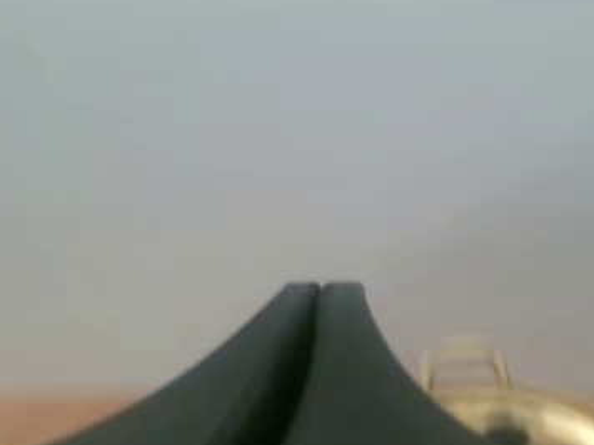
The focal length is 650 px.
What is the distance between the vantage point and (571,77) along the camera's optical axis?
43.1 centimetres

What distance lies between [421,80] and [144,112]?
0.197 meters

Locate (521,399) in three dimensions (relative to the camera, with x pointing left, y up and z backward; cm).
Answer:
(-12.8, -10.1, -36.5)

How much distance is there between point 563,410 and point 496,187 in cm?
17.1

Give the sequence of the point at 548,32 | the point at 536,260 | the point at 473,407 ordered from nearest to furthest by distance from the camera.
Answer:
the point at 473,407, the point at 548,32, the point at 536,260

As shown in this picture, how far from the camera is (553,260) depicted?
0.474 metres

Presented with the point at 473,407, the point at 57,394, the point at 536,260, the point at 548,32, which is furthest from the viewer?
the point at 57,394

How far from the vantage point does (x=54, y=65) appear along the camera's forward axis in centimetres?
47.0

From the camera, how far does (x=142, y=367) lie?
53.9 cm

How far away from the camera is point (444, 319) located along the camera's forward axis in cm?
49.8

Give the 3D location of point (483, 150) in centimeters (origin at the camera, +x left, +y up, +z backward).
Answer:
(-13.4, 5.2, -45.5)

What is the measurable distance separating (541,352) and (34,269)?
39.2 cm

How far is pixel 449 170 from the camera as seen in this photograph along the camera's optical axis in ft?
1.517

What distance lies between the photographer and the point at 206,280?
511 millimetres

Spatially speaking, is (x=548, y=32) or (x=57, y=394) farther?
(x=57, y=394)

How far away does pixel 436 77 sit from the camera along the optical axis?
44.2cm

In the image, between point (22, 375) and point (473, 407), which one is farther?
point (22, 375)

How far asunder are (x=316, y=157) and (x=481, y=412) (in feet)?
0.685

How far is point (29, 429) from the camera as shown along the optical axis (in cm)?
50.5

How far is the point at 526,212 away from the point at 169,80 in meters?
0.274

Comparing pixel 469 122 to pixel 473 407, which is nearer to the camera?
pixel 473 407

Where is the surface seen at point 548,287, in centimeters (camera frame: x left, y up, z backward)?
(-19.2, -5.1, -48.1)

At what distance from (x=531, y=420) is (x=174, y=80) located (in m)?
0.320
